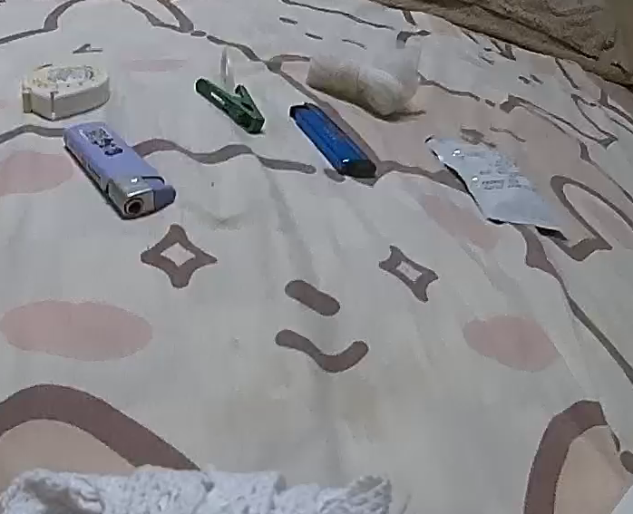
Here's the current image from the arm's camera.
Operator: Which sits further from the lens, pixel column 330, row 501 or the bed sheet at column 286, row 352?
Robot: The bed sheet at column 286, row 352.
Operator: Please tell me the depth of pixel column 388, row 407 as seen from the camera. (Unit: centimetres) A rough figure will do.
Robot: Approx. 17 cm.
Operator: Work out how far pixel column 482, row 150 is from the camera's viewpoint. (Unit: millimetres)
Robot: Approx. 374 mm.
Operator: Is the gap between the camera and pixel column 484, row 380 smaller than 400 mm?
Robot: Yes.
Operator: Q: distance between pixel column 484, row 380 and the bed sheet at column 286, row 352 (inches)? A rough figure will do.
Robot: Approx. 3 in.
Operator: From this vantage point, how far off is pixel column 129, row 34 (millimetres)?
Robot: Approx. 408 mm.
